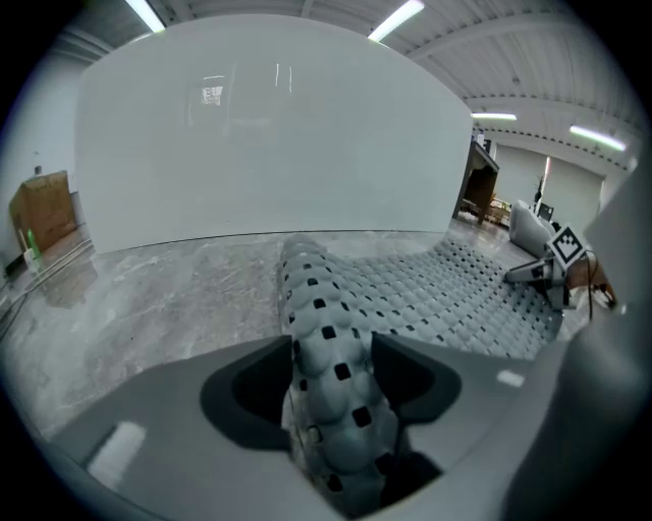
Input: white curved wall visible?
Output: Yes.
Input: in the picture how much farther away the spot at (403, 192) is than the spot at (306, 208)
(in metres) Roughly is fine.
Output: 0.07 meters.
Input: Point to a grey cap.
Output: I can't see the grey cap here.
